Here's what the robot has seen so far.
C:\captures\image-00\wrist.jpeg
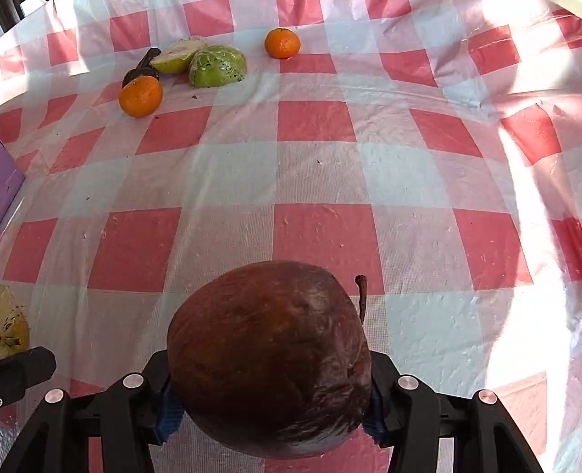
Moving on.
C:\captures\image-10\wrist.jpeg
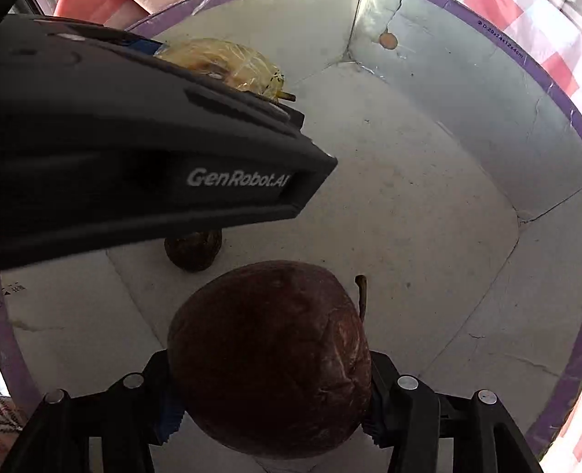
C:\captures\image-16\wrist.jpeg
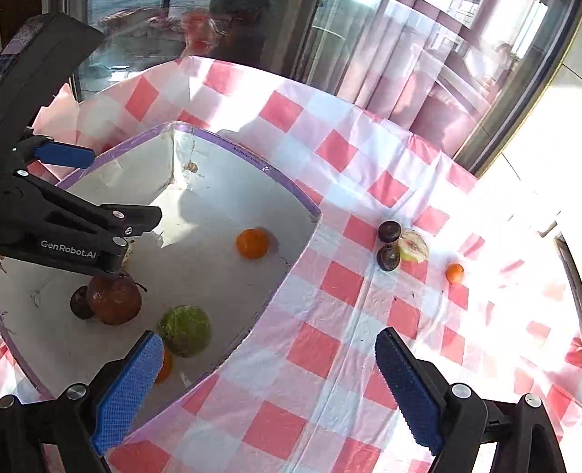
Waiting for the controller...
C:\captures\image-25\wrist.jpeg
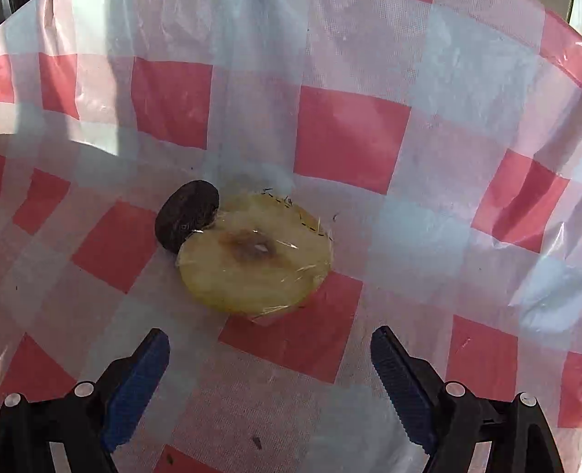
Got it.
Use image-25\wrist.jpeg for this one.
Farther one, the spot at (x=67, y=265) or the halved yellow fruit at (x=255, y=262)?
The spot at (x=67, y=265)
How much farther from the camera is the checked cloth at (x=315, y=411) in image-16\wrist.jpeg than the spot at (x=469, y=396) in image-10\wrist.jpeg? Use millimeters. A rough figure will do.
174 mm
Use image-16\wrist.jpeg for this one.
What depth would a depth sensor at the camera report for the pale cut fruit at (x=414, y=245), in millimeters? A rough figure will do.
449 mm
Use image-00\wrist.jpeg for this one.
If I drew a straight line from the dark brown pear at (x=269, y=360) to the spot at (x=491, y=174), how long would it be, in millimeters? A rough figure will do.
219 mm
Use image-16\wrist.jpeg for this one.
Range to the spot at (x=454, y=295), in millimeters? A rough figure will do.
451 mm
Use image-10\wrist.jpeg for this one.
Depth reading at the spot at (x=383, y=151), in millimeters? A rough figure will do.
212 mm
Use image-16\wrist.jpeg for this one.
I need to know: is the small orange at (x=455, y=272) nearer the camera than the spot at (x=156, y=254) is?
No
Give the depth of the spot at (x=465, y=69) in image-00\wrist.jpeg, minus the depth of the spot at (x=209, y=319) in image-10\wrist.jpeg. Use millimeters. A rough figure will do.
146 mm
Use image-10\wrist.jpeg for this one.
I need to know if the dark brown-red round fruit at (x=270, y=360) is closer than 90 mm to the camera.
Yes
